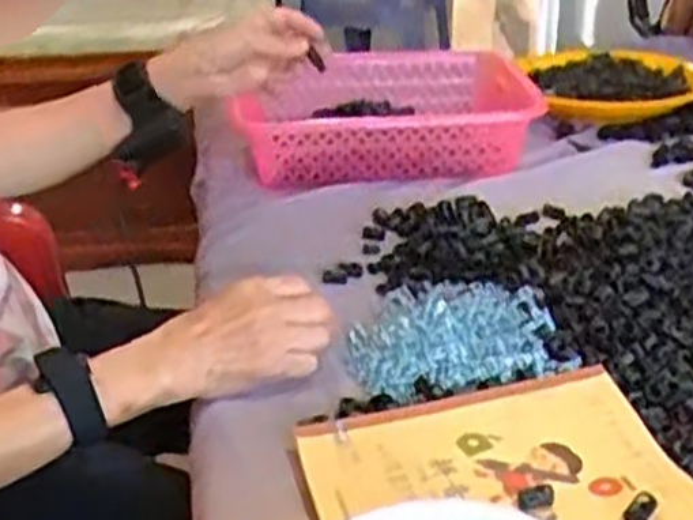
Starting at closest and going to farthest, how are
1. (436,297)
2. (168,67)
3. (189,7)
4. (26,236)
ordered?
(436,297) → (168,67) → (26,236) → (189,7)

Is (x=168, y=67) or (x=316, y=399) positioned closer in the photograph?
(x=316, y=399)

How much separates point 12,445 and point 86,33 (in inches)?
45.32

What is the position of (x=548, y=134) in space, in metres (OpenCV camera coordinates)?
(0.218, -0.137, 1.031)

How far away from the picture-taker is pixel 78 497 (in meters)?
0.727

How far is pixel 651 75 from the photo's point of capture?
1.116m

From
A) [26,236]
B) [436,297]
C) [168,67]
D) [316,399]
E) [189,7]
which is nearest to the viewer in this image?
[316,399]

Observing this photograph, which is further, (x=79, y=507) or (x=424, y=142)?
(x=424, y=142)

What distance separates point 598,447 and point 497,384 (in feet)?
0.255

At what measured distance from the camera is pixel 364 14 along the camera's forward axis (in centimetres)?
226.9

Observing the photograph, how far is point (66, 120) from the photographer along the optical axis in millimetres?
847

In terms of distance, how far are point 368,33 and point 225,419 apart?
1789 millimetres

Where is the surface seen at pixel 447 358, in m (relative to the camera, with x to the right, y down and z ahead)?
(0.067, 0.066, 0.635)

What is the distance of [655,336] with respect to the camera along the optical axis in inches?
25.26

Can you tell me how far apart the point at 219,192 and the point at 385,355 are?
328mm

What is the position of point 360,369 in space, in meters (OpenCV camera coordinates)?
(0.009, 0.074, 0.647)

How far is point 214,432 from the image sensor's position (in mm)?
619

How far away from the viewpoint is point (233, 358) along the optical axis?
635mm

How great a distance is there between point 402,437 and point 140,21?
1.193m

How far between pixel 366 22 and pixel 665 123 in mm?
1345

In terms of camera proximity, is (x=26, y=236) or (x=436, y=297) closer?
(x=436, y=297)

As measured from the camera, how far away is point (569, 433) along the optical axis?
576mm

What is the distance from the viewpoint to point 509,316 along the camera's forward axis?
66.7 cm
